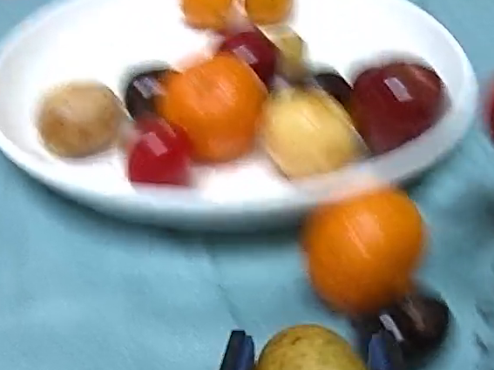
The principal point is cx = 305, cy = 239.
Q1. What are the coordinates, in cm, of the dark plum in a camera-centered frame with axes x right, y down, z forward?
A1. [3.2, 3.4, 15.9]

